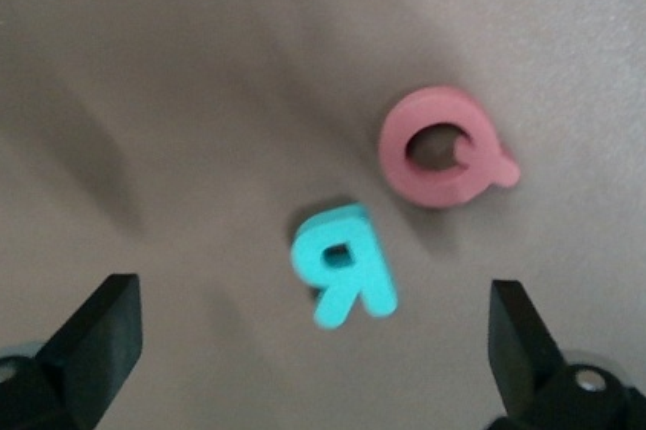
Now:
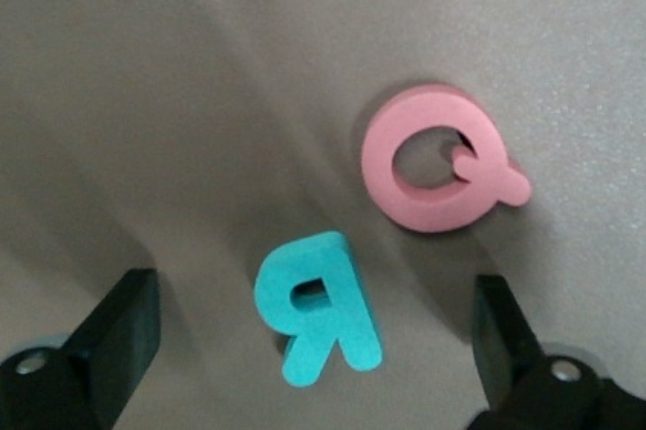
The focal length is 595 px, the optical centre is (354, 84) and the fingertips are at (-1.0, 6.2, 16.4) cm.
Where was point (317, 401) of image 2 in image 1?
[342, 340]
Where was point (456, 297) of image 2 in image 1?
[460, 256]
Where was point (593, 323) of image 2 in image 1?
[571, 281]
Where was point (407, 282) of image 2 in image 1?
[418, 242]
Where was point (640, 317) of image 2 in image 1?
[611, 276]
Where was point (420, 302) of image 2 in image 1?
[429, 259]
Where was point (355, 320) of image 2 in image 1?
[374, 276]
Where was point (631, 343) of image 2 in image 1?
[603, 297]
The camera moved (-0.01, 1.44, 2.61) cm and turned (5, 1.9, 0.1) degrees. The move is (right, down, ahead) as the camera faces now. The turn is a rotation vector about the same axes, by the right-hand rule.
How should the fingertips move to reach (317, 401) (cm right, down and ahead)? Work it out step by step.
In image 1: (342, 340)
Lens distortion: small
Corrected for the turn = (342, 340) rotated by (-5, -1.9, -0.1) degrees = (322, 405)
Disparity in x = 322 - 317 = 5 px, too small to triangulate
Depth ≈ 15.3 cm
Right of the camera = (x - centre x) · depth / focal length = (317 - 354) · 15.3 / 595 = -1.0 cm
Down from the camera = (y - centre y) · depth / focal length = (401 - 84) · 15.3 / 595 = 8.2 cm
Offset = (right, down, depth) - fingertips = (-1.0, 8.2, 15.3) - (-1.0, 6.2, 16.4) = (0.0, 2.0, -1.1) cm
Between the fingers? no
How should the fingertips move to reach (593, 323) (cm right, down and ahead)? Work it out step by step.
In image 1: (571, 281)
Lens distortion: small
Corrected for the turn = (571, 281) rotated by (-5, -1.9, -0.1) degrees = (556, 337)
Disparity in x = 556 - 593 = -37 px
Pixels from centre = 556 - 354 = 202 px
Depth = (focal length · move right - pixels from centre · move ahead) / disparity = (595 · (-0.01) - 202 · 2.61) / (-37) = (-5.95 - 527.22) / (-37) = -533.17 / (-37) = 14.4 cm
Right of the camera = (x - centre x) · depth / focal length = (593 - 354) · 14.4 / 595 = 5.8 cm
Down from the camera = (y - centre y) · depth / focal length = (323 - 84) · 14.4 / 595 = 5.8 cm
Offset = (right, down, depth) - fingertips = (5.8, 5.8, 14.4) - (-1.0, 6.2, 16.4) = (6.8, -0.4, -2.0) cm
Between the fingers? no
